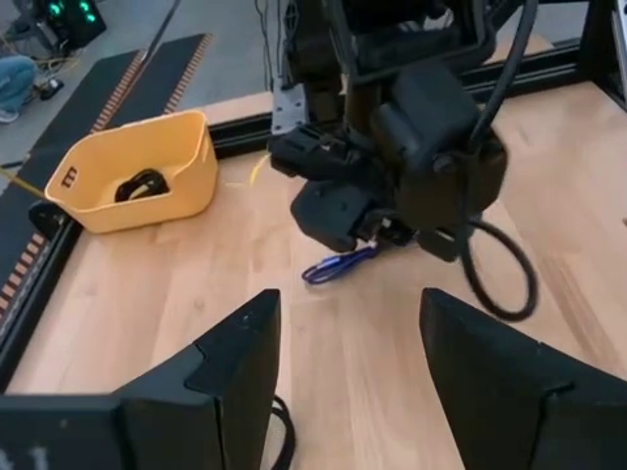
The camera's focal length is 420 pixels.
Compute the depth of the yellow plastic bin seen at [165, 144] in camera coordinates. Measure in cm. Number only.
60.2
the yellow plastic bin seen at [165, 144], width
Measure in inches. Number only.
8.4
